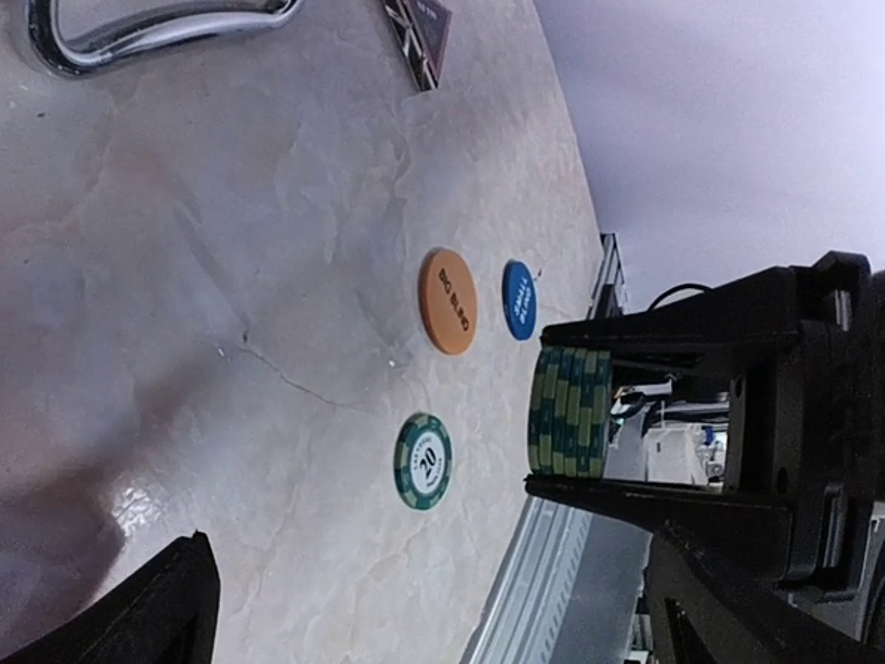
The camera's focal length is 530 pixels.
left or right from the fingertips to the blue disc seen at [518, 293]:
Right.
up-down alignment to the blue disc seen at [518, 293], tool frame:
4.5cm down.
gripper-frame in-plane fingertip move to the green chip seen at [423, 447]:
0.1cm to the left, 5.7cm down.
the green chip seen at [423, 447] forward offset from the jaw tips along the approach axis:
10.1cm.
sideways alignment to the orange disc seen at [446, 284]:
1.0cm to the right.
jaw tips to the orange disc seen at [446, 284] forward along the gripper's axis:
15.6cm.
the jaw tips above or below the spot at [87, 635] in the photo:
Above.
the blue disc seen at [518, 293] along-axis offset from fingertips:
22.7cm.
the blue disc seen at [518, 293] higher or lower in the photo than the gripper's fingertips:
Higher.
